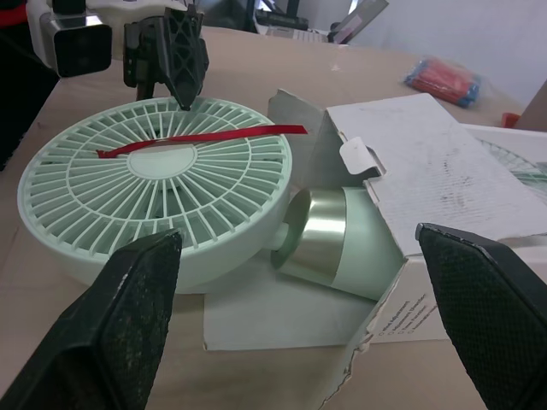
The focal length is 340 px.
The camera sees the point at (408, 84) at a depth of 59 centimeters.
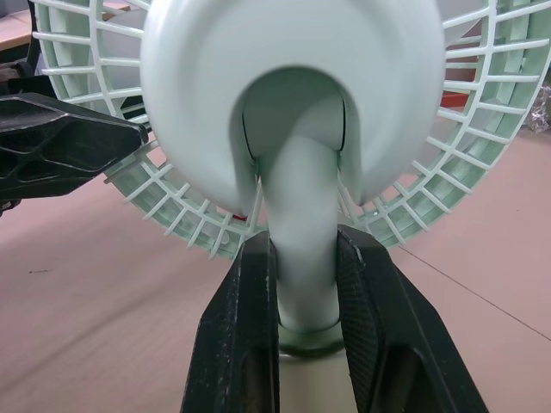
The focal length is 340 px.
The camera sees the point at (16, 361) at a depth of 24 centimeters.
